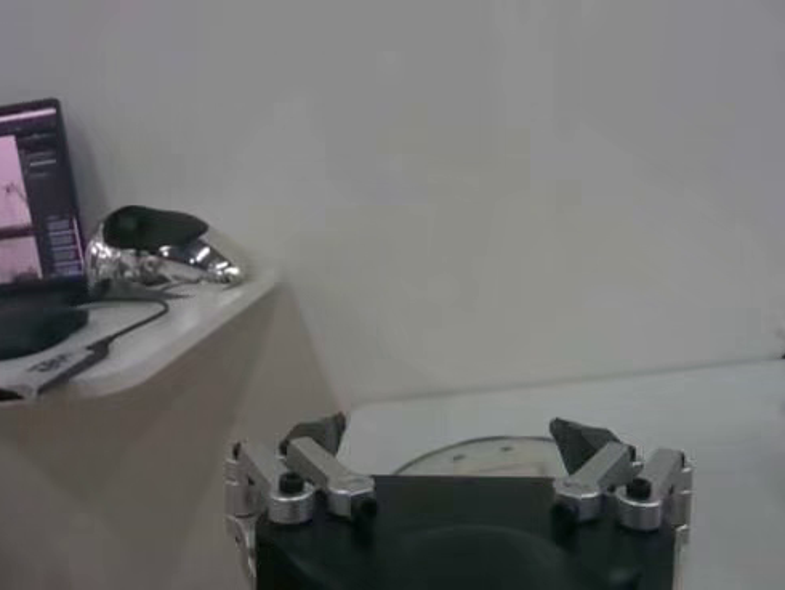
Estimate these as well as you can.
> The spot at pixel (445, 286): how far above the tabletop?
14.6 cm.
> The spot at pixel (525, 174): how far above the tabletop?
27.6 cm.
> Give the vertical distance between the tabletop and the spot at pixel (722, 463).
0.0 cm.
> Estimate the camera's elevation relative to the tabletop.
33.9 cm.
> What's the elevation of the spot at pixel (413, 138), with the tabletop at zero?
33.7 cm.
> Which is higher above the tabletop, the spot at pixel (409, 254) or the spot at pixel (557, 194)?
The spot at pixel (557, 194).
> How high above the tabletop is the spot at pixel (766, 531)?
0.0 cm.
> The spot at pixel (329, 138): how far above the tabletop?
35.2 cm.
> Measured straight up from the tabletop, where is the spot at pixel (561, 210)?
22.6 cm.
